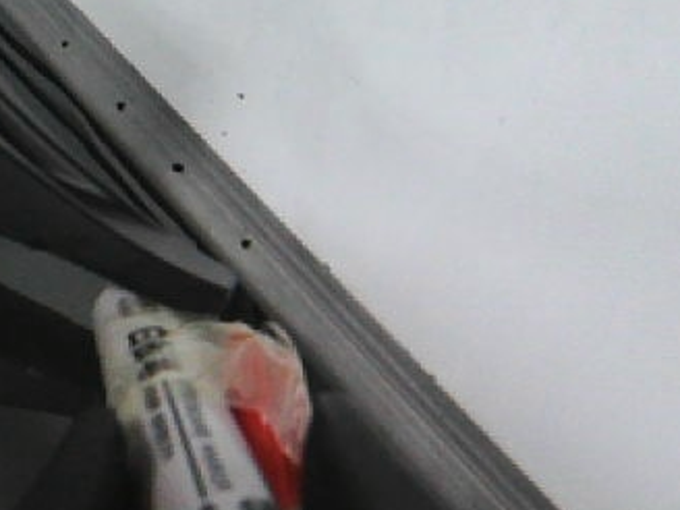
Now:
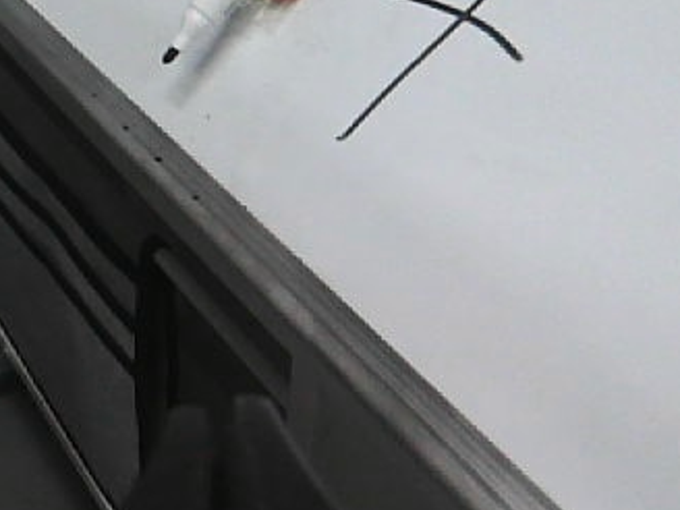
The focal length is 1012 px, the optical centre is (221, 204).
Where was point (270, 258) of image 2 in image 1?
[386, 372]
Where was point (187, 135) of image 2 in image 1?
[219, 127]
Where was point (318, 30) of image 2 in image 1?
out of view
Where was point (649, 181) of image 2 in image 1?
out of view
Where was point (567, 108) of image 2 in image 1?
out of view
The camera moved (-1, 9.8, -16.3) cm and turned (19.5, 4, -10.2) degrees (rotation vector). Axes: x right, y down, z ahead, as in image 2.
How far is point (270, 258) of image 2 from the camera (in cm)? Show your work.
Same point in image 1: (386, 372)
Lens distortion: small
Without the rotation = (386, 372) rotated by (-19.5, -4, 10.2) degrees = (261, 783)
Parallax in y = 783 - 258 = 525 px
Pixels from centre = 783 - 204 = 579 px
Depth = (focal length * move down - pixels from centre * move ahead) / parallax = (1012 * 9.8 - 579 * (-16.3)) / 525 = (9917.6 - (-9437.7)) / 525 = 19355.3 / 525 = 36.9 cm
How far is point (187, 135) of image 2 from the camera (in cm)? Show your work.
Same point in image 1: (219, 127)
Lens distortion: small
Without the rotation = (219, 127) rotated by (-19.5, -4, 10.2) degrees = (129, 471)
Parallax in y = 471 - 135 = 336 px
Pixels from centre = 471 - 204 = 267 px
Depth = (focal length * move down - pixels from centre * move ahead) / parallax = (1012 * 9.8 - 267 * (-16.3)) / 336 = (9917.6 - (-4352.1)) / 336 = 14269.7 / 336 = 42.5 cm
